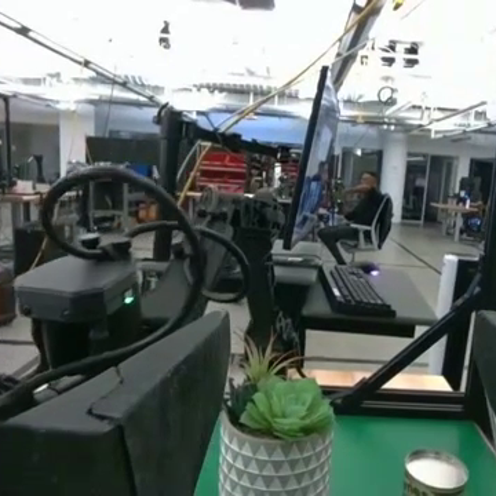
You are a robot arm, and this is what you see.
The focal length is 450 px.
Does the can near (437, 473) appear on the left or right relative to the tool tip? Right
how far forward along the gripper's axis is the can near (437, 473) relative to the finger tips Approximately 26.4 cm
